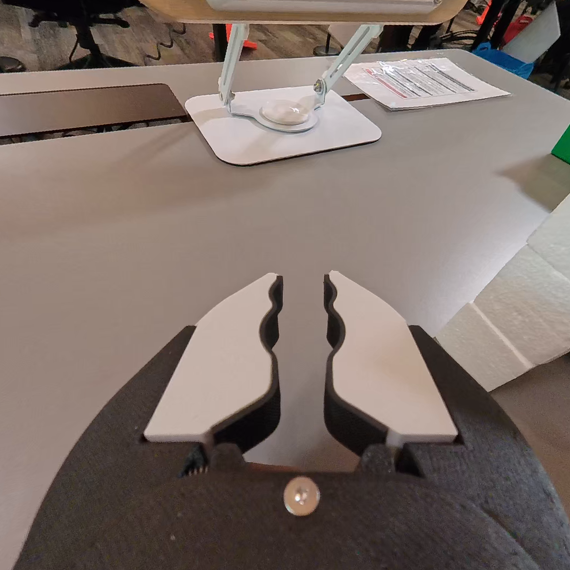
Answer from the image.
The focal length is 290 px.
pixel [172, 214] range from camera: 0.28 meters
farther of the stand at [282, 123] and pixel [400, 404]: the stand at [282, 123]
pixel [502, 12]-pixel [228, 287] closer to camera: pixel [228, 287]
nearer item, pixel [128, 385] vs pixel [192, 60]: pixel [128, 385]
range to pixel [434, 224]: 0.29 meters
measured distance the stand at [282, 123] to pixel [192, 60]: 2.58 meters
